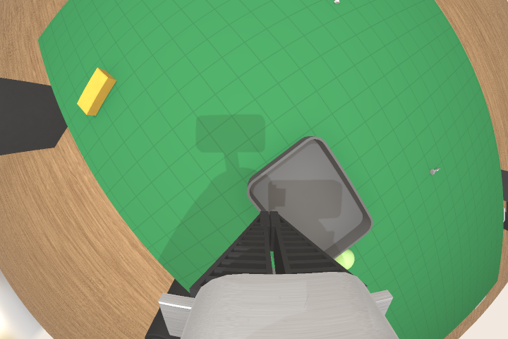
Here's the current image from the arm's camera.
Straight-line range from the fingertips to the bolt at 433,171: 31.4 cm.
In the left-right direction, the ball is displaced from the claw by 11.9 cm to the right.
The end effector reaches the block with its fingertips after moving 24.2 cm to the left, 13.8 cm up and 9.6 cm forward.
To bring the tool in line with the tray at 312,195, nudge it right.
The separation between the fingertips and pixel 342,54 measures 25.2 cm.
The fingertips would come level with pixel 101,99 after a forward move of 11.2 cm.
